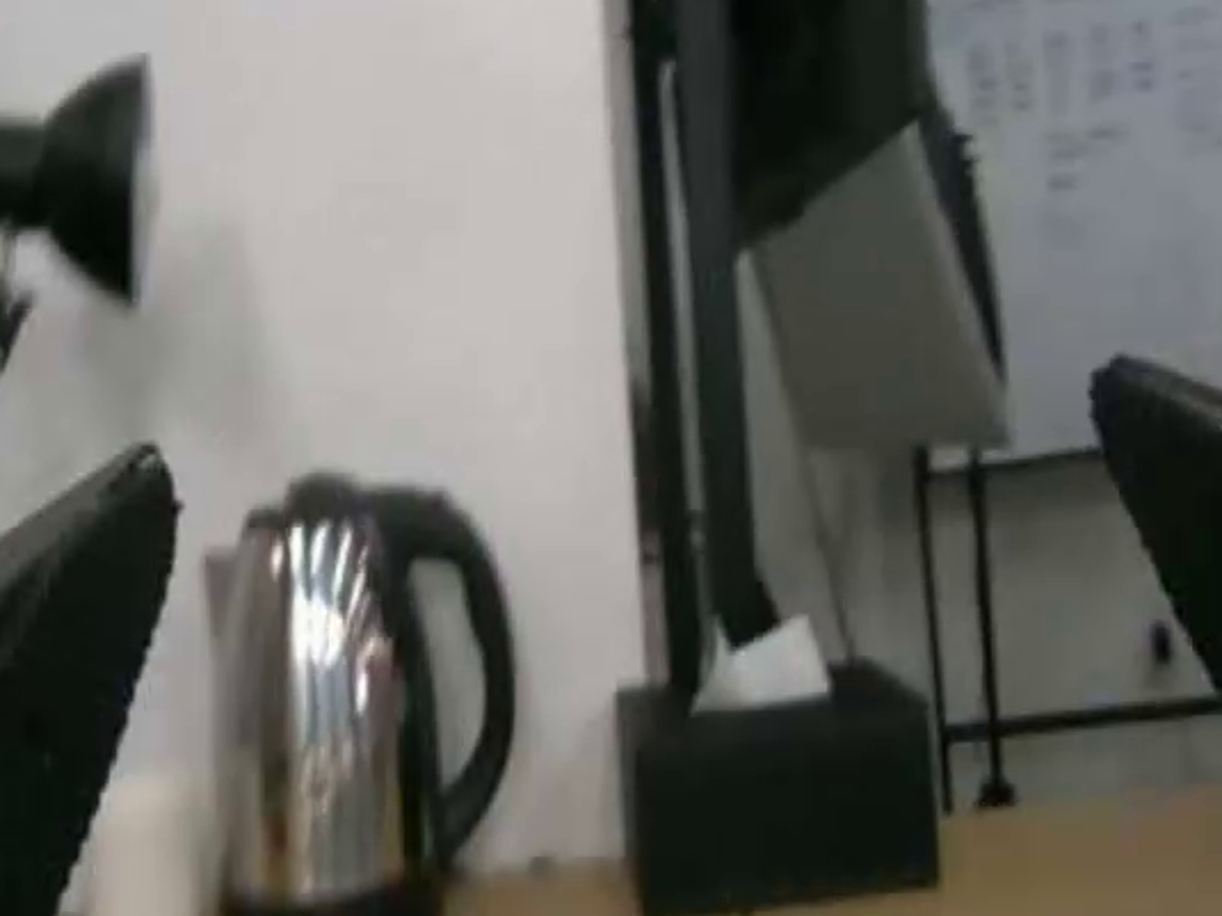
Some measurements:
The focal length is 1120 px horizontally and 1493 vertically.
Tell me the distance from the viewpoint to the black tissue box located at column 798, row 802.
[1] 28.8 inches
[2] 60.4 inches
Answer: [1]
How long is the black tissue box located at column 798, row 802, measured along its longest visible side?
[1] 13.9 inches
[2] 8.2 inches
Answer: [2]
